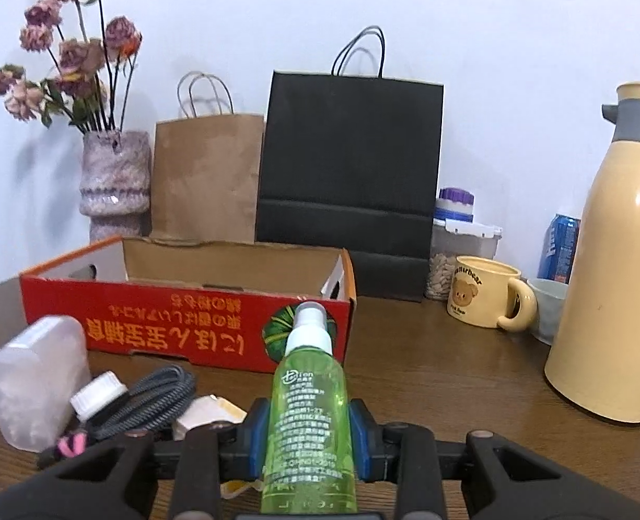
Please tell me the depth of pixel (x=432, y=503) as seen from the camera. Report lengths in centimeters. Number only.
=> 5.6
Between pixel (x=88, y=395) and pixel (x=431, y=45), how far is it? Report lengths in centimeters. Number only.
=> 70.0
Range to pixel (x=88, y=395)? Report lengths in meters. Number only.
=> 0.203
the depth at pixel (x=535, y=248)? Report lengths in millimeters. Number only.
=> 647
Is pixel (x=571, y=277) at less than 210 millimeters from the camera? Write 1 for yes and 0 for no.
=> 0
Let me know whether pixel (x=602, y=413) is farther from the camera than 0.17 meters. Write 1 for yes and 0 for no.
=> 1
